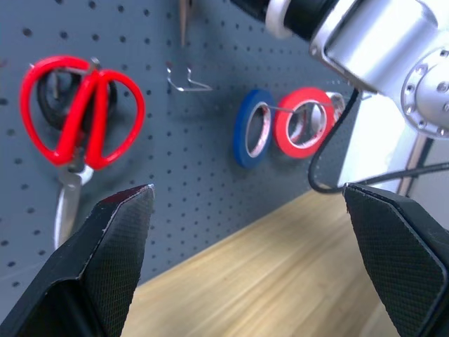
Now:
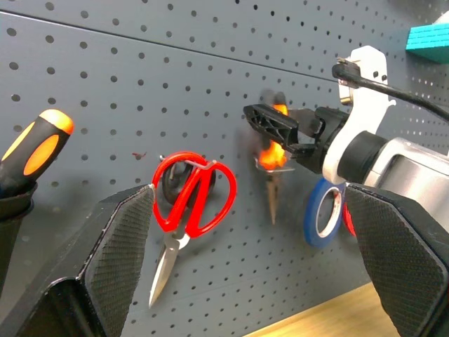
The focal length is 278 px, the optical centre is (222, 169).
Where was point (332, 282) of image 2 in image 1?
[266, 200]
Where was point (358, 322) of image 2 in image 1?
[290, 232]
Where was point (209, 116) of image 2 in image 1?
[96, 8]
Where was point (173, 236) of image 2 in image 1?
[70, 170]
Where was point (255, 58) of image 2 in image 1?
out of view
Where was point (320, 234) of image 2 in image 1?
[250, 154]
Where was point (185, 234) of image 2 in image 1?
[86, 166]
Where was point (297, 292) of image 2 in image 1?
[232, 214]
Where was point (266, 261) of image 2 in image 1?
[197, 187]
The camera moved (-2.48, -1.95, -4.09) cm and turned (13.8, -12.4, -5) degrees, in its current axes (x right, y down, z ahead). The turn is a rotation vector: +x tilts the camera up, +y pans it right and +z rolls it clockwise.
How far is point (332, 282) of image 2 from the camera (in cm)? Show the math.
In image 1: (266, 200)
Lens distortion: small
Corrected for the turn = (266, 200) rotated by (-13.8, 12.4, 5) degrees = (330, 283)
Parallax in x = 330 - 332 = -2 px, too small to triangulate
Estimated depth ≈ 49.6 cm
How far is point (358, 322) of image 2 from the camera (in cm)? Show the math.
In image 1: (290, 232)
Lens distortion: small
Corrected for the turn = (290, 232) rotated by (-13.8, 12.4, 5) degrees = (359, 327)
Parallax in y = 327 - 322 = 5 px, too small to triangulate
Estimated depth ≈ 46.1 cm
